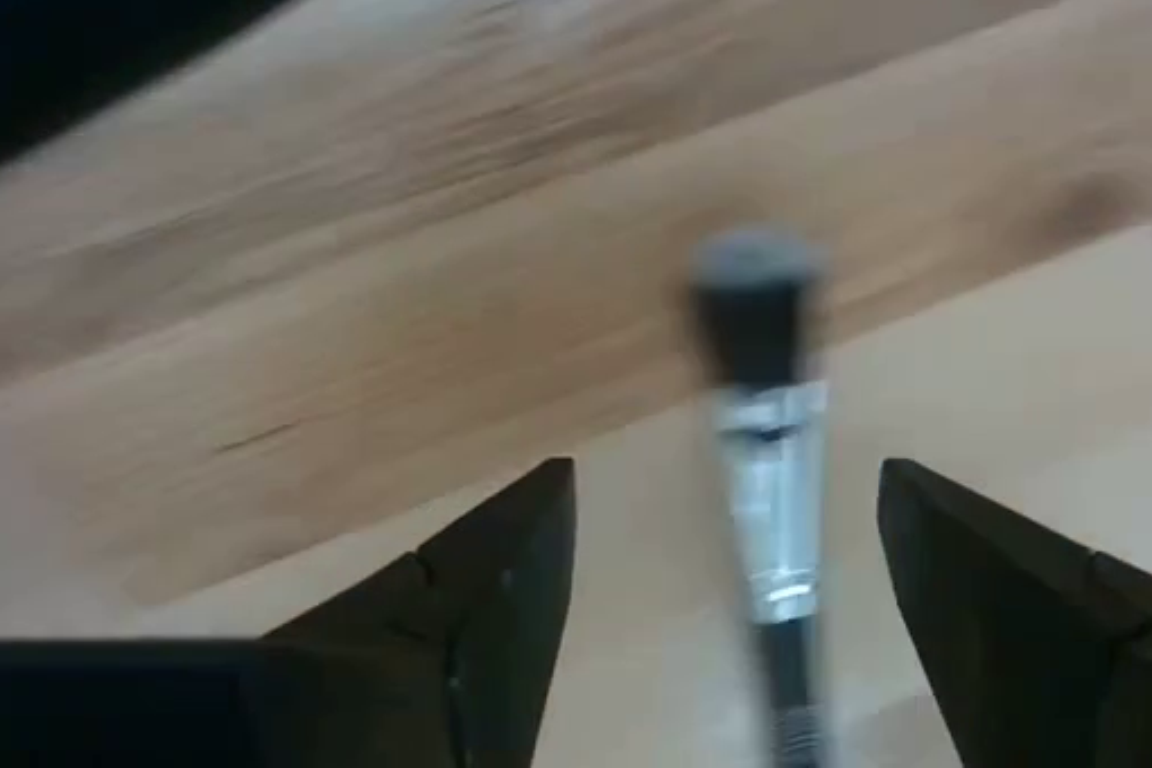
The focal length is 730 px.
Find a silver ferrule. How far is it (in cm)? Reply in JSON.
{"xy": [769, 421], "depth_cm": 13.7}
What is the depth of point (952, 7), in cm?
11.9
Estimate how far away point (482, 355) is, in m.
0.123
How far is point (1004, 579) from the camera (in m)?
0.074
